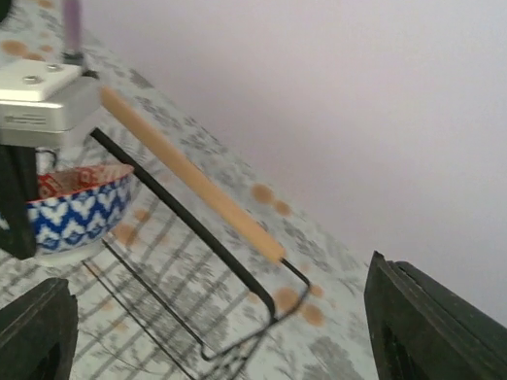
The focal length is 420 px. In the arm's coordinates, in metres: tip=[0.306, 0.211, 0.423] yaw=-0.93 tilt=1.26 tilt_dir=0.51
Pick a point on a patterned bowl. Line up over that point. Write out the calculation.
Patterned bowl: at (79, 210)
Where the gripper would land: below the image
Offset right in the image ≈ -0.039 m
Offset up in the image ≈ 0.118 m
Image right, in the arm's axes = (cos(yaw), sin(yaw)) = (cos(-0.93), sin(-0.93)) = (0.598, -0.802)
Image up, in the arm's axes = (-sin(yaw), cos(yaw)) = (0.802, 0.598)
Move = offset right × image right + offset up × image up = -0.039 × (0.598, -0.802) + 0.118 × (0.802, 0.598) = (0.071, 0.102) m
Target = tip + move = (0.306, 0.211) + (0.071, 0.102) = (0.377, 0.313) m
Distance to move = √(0.071² + 0.102²) = 0.124 m
Lined up before moving (within 0.02 m)? 0.124 ≥ 0.02, so no
